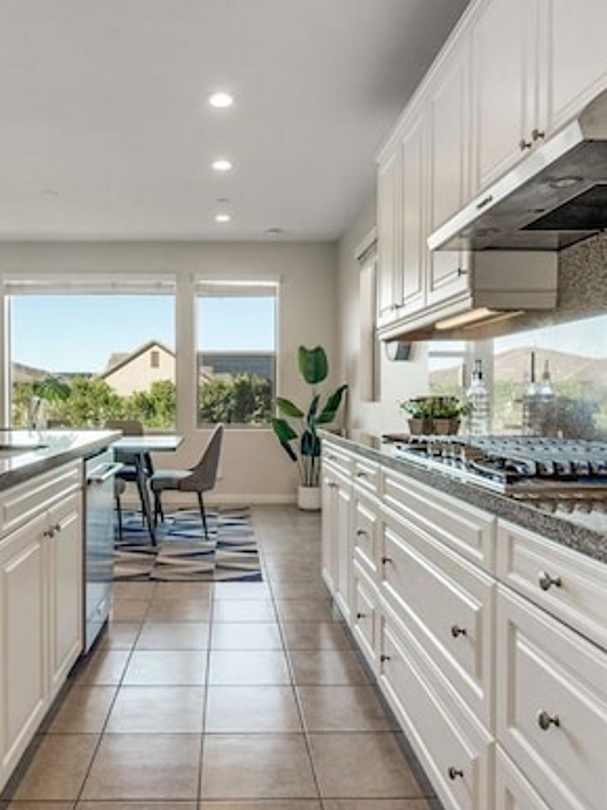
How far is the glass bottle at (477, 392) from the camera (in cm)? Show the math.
Edge pixels: (478, 360), (477, 434)
True size ≈ 35.2 cm
Size in pixels = √((478 − 477)² + (434 − 360)²) = 74 px
Focal length ≈ 660 px
Depth = focal length × true size ÷ size in pixels = 660 × 35.2 ÷ 74 = 313.9 cm
